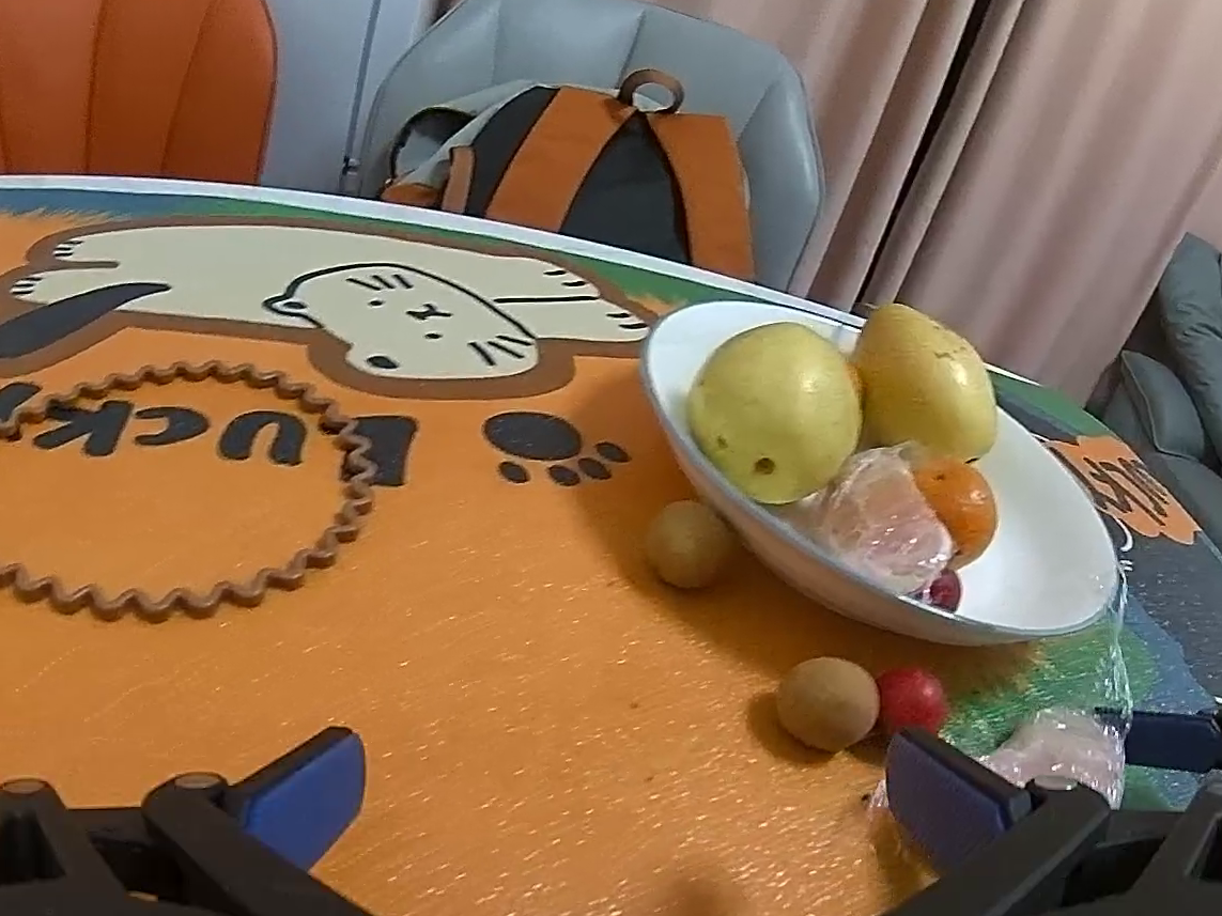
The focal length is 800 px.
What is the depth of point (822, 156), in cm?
143.2
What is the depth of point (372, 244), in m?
0.387
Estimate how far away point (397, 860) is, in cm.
15.5
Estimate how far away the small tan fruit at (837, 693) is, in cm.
21.9
